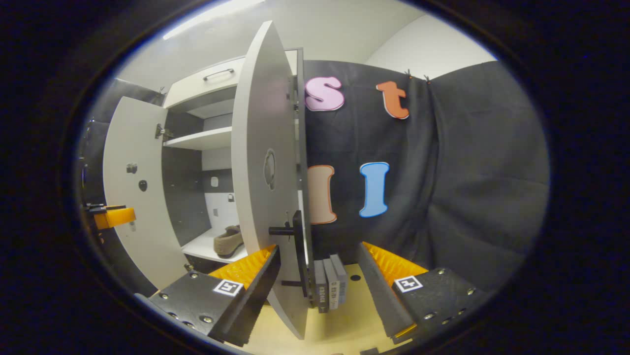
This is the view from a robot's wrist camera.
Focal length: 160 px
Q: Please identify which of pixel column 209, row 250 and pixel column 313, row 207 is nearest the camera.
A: pixel column 209, row 250
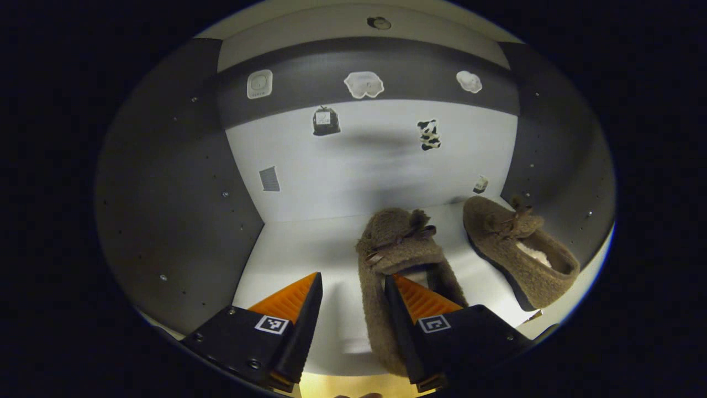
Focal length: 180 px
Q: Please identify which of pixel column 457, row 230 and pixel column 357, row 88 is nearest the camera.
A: pixel column 357, row 88
